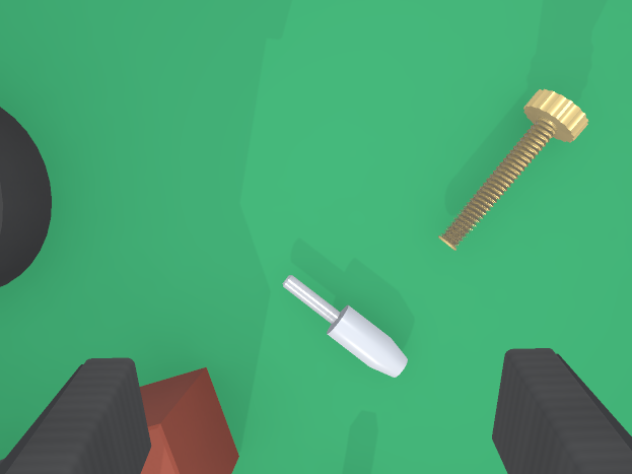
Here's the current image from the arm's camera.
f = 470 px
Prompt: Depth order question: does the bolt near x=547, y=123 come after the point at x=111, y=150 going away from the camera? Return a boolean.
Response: False

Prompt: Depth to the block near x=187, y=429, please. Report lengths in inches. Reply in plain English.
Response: The estimated depth of the block near x=187, y=429 from the camera is 4.7 inches.

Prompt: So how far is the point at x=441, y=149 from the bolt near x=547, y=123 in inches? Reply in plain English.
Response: The segment joining the point at x=441, y=149 and the bolt near x=547, y=123 has a length of 1.0 inches.

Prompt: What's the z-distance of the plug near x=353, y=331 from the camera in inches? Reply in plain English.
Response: In this image, the depth of the plug near x=353, y=331 is roughly 4.9 inches.

